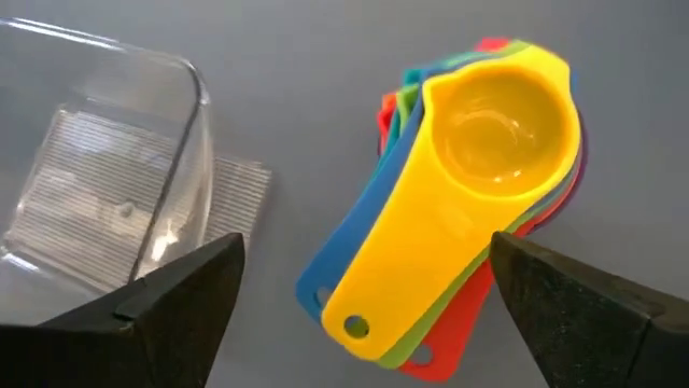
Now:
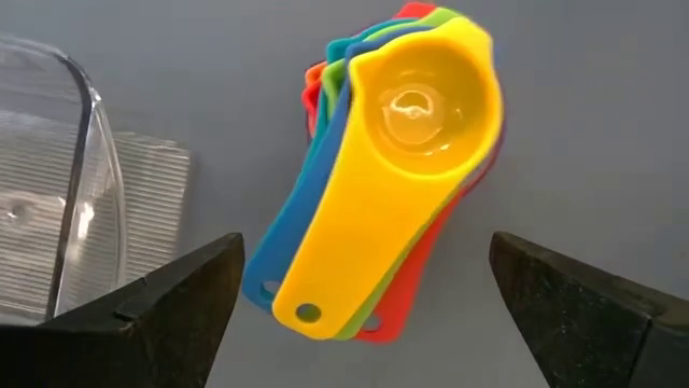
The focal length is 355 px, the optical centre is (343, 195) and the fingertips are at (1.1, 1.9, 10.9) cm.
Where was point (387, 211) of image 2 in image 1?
[449, 229]
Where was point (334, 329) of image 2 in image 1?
[381, 349]
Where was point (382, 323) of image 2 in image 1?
[434, 358]
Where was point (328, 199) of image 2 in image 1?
[390, 210]
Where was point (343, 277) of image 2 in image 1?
[396, 293]
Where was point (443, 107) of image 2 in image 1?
[516, 135]
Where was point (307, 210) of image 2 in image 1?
[367, 221]
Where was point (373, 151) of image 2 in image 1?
[439, 167]
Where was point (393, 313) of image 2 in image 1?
[446, 346]
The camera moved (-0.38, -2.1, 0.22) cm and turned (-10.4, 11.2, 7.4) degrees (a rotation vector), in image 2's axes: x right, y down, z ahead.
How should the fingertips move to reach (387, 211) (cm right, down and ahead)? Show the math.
In image 1: (449, 229)
Lens distortion: small
Corrected for the turn = (449, 229) rotated by (10.4, -11.2, -7.4) degrees = (376, 155)
Parallax in y = 155 - 211 = -56 px
Pixels from centre = 155 - 195 = -40 px
Depth = (focal length * move down - pixels from centre * move ahead) / parallax = (355 * (-2.1) - (-40) * 0.22) / (-56) = (-745.5 - (-8.8)) / (-56) = -736.7 / (-56) = 13.2 cm
Right of the camera = (x - centre x) * depth / focal length = (387 - 343) * 13.2 / 355 = 1.6 cm
Down from the camera = (y - centre y) * depth / focal length = (211 - 195) * 13.2 / 355 = 0.6 cm
From the fingertips = (right, down, depth) - fingertips = (1.6, 0.6, 13.2) - (1.1, 1.9, 10.9) = (0.5, -1.3, 2.3) cm
Between the fingers? no
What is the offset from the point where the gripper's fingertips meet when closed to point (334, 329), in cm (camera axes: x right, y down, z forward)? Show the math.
In image 1: (381, 349)
Lens distortion: small
Corrected for the turn = (381, 349) rotated by (10.4, -11.2, -7.4) degrees = (326, 275)
Parallax in y = 275 - 329 = -54 px
Pixels from centre = 275 - 195 = 80 px
Depth = (focal length * move down - pixels from centre * move ahead) / parallax = (355 * (-2.1) - 80 * 0.22) / (-54) = (-745.5 - 17.6) / (-54) = -763.1 / (-54) = 14.1 cm
Right of the camera = (x - centre x) * depth / focal length = (334 - 343) * 14.1 / 355 = -0.4 cm
Down from the camera = (y - centre y) * depth / focal length = (329 - 195) * 14.1 / 355 = 5.3 cm
From the fingertips = (right, down, depth) - fingertips = (-0.4, 5.3, 14.1) - (1.1, 1.9, 10.9) = (-1.5, 3.4, 3.2) cm
Between the fingers? no
